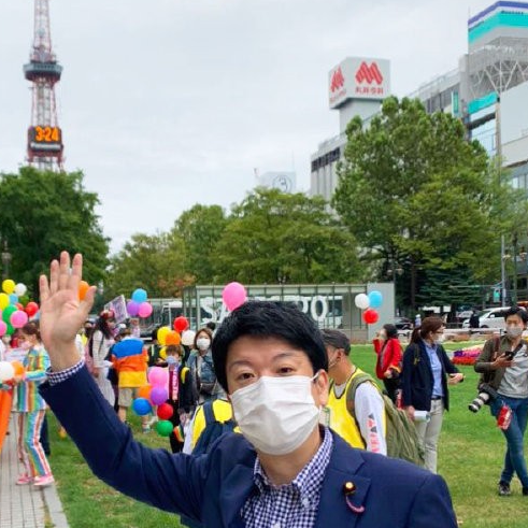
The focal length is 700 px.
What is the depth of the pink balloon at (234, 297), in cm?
752.3
